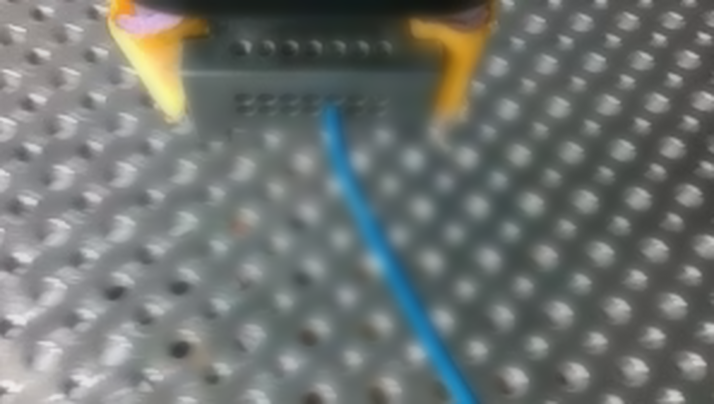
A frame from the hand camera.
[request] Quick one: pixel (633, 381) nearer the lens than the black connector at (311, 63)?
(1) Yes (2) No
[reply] 2
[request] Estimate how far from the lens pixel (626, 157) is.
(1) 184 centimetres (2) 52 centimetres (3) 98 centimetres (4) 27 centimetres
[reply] 4
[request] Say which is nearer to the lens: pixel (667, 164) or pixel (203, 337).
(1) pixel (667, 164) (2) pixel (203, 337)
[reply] 2
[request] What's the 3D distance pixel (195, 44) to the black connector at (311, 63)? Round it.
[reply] 2 centimetres
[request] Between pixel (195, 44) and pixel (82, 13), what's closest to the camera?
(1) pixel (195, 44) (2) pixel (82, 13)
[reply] 1
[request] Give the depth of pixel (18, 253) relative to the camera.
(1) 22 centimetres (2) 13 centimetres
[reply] 1
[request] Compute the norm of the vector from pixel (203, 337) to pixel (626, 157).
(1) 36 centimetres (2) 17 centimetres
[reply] 2
